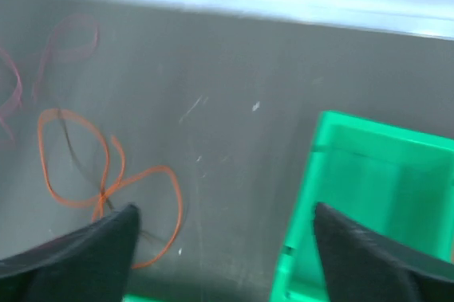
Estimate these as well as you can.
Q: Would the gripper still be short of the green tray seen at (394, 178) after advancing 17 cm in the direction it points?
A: No
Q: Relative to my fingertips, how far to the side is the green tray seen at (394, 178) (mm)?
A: 167 mm to the right
